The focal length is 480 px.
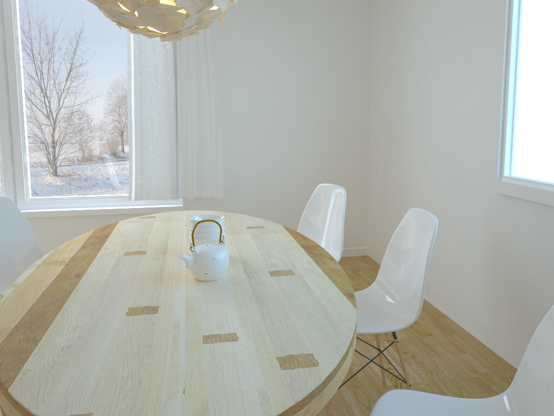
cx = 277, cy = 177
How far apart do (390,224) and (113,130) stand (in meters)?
2.47

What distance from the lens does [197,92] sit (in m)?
4.00

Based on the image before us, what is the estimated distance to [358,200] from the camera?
176 inches

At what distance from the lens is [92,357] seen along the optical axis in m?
1.15

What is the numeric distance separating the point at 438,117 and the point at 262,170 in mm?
1651

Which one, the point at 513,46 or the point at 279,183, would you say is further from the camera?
the point at 279,183

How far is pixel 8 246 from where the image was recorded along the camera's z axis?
246 centimetres

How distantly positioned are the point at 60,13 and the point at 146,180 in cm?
152

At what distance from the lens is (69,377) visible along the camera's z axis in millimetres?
1057

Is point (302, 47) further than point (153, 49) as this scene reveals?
Yes

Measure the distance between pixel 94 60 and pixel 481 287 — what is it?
3371 millimetres

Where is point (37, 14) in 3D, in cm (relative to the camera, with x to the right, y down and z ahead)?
(-193, -132, 387)

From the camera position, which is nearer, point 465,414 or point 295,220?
point 465,414

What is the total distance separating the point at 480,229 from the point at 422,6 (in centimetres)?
162

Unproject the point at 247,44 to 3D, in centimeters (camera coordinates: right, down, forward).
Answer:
(-25, -115, 411)

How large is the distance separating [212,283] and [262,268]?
0.76ft

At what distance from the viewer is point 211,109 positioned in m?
4.04

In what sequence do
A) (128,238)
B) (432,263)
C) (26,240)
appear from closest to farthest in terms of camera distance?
(128,238), (26,240), (432,263)

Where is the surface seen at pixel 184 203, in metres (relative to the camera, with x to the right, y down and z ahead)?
(-0.80, 0.22, 4.18)

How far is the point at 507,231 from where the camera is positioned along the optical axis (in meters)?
2.52

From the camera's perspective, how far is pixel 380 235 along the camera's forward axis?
166 inches

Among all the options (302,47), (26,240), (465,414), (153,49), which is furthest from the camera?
(302,47)

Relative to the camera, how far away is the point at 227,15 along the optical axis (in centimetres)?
405
